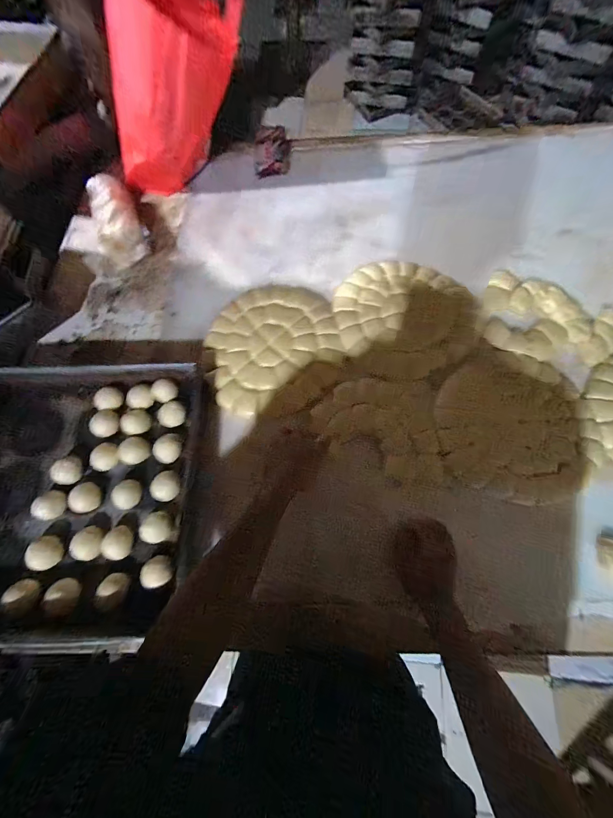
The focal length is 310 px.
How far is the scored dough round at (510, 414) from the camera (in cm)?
54.9
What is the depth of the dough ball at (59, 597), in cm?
46.9
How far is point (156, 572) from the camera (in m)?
0.46
